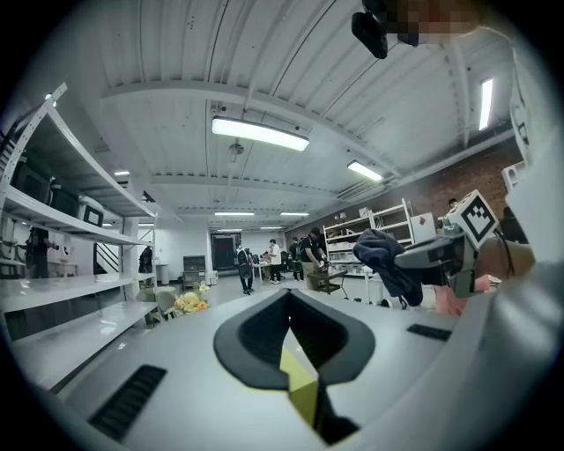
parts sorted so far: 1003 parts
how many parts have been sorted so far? 1003 parts have been sorted so far.
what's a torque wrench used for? it's used to tighten bolts or nuts to a specific torque.
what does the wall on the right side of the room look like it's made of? it looks like it's made of brick.
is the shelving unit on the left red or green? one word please white
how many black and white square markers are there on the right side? there is one black and white square marker on the right.
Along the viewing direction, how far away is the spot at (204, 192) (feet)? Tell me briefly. About 10.5 ft.
